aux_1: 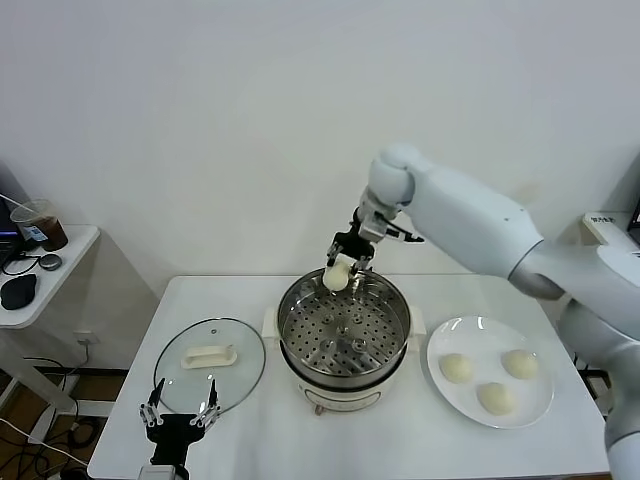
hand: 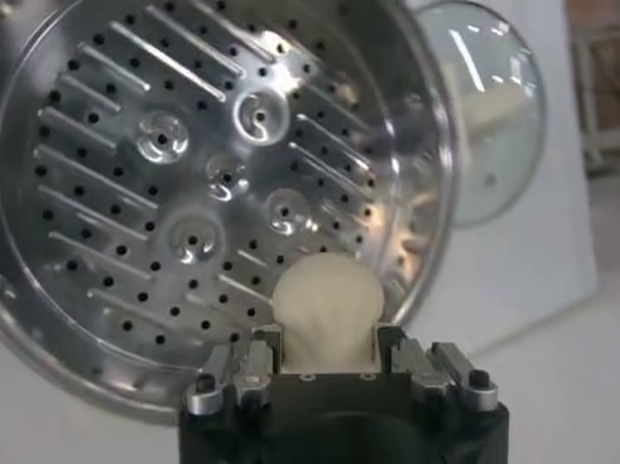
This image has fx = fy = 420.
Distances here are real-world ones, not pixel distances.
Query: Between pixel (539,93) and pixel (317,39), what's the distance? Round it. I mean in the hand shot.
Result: Somewhere around 42 centimetres.
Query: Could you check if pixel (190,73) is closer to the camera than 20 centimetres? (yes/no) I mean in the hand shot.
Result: no
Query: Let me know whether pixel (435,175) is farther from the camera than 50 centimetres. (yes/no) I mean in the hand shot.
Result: no
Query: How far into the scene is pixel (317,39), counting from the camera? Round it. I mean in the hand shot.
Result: About 32 centimetres from the camera.
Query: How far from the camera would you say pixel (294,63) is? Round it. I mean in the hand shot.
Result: The camera is 32 centimetres from pixel (294,63).
